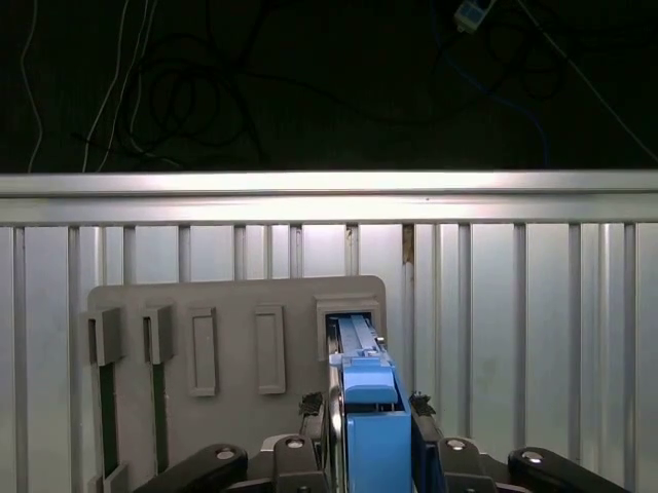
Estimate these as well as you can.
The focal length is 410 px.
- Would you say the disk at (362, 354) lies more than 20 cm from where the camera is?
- Nope
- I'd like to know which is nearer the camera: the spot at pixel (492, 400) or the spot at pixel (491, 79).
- The spot at pixel (492, 400)
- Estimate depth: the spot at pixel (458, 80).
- 111.9 cm
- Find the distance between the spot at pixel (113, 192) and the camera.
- 28.7 cm
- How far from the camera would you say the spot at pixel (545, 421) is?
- 29.1 cm
